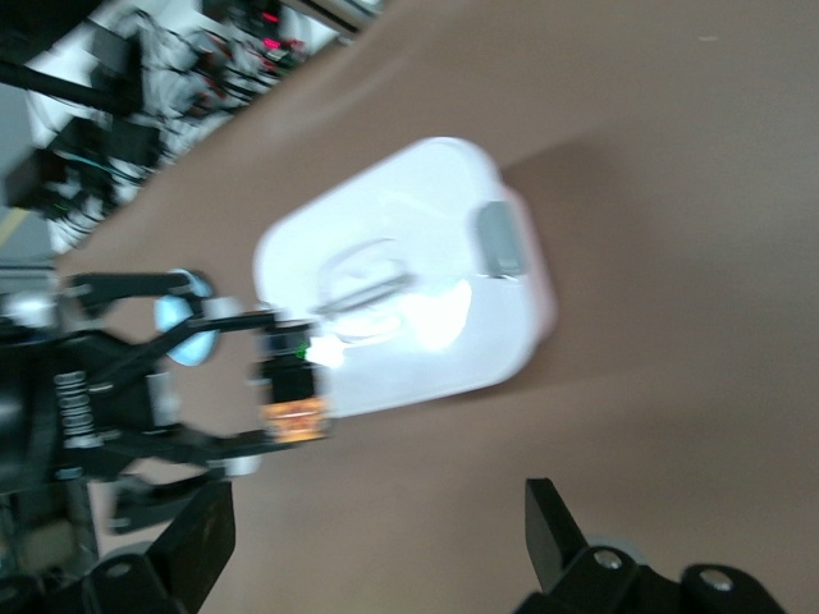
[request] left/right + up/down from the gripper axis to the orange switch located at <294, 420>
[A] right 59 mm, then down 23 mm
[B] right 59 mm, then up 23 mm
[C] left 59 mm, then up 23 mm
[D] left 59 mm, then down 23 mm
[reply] D
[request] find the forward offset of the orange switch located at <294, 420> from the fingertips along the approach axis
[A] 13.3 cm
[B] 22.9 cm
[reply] A
